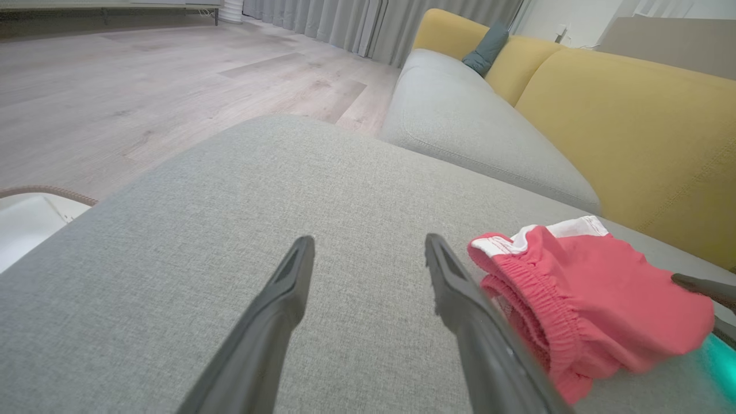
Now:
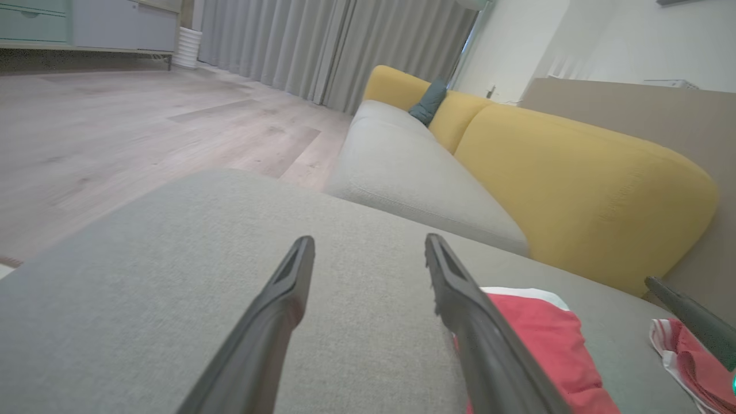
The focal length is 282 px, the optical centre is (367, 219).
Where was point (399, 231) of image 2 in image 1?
[467, 180]
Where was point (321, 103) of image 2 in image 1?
[366, 56]
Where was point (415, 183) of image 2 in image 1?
[477, 134]
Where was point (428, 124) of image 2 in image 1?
[484, 74]
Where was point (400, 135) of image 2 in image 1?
[456, 85]
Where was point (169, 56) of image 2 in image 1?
[215, 10]
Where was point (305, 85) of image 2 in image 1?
[349, 37]
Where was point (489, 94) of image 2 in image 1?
[558, 38]
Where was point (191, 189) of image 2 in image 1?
[255, 131]
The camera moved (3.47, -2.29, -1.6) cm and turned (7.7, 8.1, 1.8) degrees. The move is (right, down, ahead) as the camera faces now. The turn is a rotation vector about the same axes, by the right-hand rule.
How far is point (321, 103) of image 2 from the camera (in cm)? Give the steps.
Same point in image 1: (366, 56)
Lens distortion: small
With the camera's turn undone = (366, 56) rotated by (-7.7, -8.1, -1.8) degrees = (323, 102)
Parallax in x = 323 - 321 = 2 px, too small to triangulate
Depth ≈ 365.8 cm
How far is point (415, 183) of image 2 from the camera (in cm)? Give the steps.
Same point in image 1: (477, 134)
Lens distortion: small
With the camera's turn undone = (477, 134) rotated by (-7.7, -8.1, -1.8) degrees = (429, 174)
Parallax in x = 429 - 415 = 14 px
Pixels from centre = 429 - 367 = 62 px
Depth = (focal length · move right - pixels from centre · move ahead) / parallax = (282 · 3.47 - 62 · (-1.6)) / 14 = (978.54 - (-99.2)) / 14 = 1077.74 / 14 = 77.0 cm
